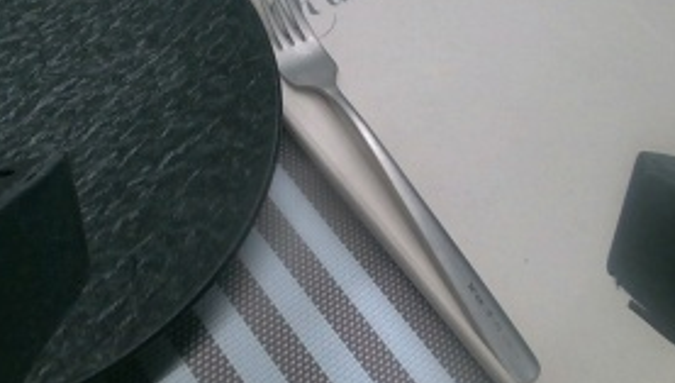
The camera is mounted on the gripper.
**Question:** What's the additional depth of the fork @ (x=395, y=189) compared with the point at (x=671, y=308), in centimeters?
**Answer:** It's 12.0cm farther away.

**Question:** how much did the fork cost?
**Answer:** i can't tell what the fork cost just from a photo.

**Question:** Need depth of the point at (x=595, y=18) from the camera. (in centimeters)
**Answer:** About 27.4cm from the camera.

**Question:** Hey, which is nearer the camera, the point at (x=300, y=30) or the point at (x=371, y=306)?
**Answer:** The point at (x=371, y=306), it seems.

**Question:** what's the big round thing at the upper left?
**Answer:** a dark textured plate

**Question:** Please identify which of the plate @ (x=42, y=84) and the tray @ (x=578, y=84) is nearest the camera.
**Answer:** That's the plate.

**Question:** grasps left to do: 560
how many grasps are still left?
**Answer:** 560 grasps

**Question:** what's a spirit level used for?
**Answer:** it's used to check whether a surface is perfectly horizontal or vertical.

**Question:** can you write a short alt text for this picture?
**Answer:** a metal fork lies beside a dark round plate and a striped mat on a pale surface.

